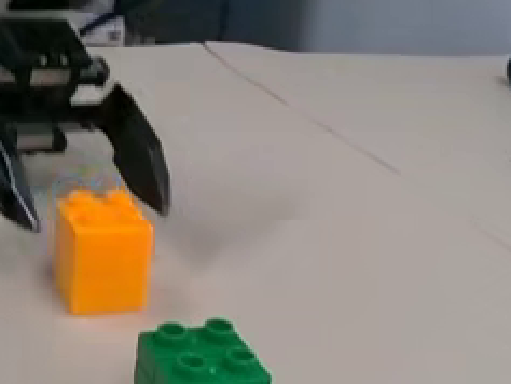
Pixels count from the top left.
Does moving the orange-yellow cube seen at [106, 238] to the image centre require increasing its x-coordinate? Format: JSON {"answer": "yes"}
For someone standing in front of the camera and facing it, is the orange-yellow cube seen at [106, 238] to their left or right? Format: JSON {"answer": "right"}
